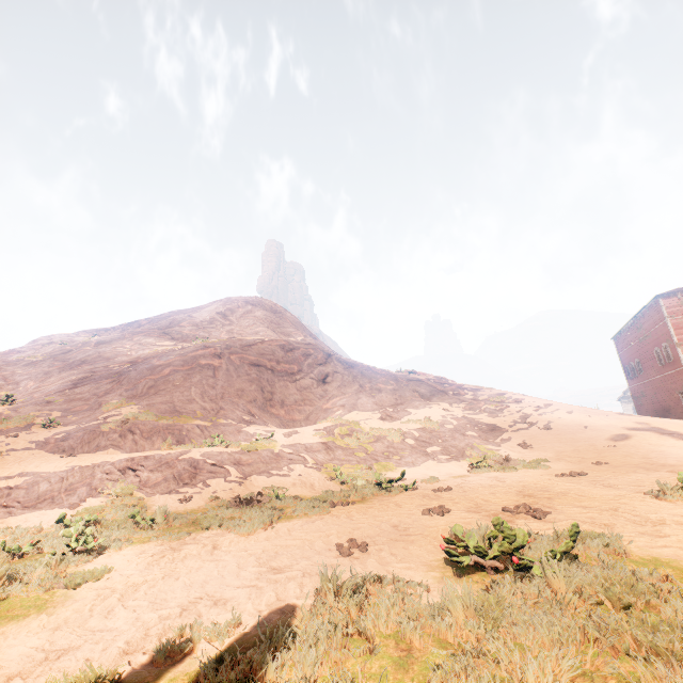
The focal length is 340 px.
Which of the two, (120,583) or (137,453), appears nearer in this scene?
(120,583)

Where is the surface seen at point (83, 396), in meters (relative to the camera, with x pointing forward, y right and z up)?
(18.66, -14.08, -3.00)

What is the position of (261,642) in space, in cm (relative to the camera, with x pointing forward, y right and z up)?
(284, -66, -251)

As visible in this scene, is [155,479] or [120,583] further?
[155,479]

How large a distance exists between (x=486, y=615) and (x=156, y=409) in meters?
17.7

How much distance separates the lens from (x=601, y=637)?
229cm

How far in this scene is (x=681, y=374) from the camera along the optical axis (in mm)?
27641

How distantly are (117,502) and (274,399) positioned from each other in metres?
12.5

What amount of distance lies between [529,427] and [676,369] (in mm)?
20085

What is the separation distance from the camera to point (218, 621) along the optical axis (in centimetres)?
327

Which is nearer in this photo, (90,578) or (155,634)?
(155,634)

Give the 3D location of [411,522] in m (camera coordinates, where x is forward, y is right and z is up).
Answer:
(6.41, 1.31, -3.39)

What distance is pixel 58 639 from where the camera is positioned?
322 cm

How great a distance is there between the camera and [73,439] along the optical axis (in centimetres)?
1369

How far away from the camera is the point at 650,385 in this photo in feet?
112

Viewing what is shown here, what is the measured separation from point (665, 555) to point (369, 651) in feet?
12.4

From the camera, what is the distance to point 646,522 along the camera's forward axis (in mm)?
5180

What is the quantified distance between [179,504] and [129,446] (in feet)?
17.9

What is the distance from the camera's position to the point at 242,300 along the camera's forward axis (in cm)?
4388

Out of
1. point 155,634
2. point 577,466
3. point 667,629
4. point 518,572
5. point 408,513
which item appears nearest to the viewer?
point 667,629

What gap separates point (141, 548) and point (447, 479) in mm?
9211

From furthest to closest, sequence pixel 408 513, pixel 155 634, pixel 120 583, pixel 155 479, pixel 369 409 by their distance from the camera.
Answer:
1. pixel 369 409
2. pixel 155 479
3. pixel 408 513
4. pixel 120 583
5. pixel 155 634

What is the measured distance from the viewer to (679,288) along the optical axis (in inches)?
1137
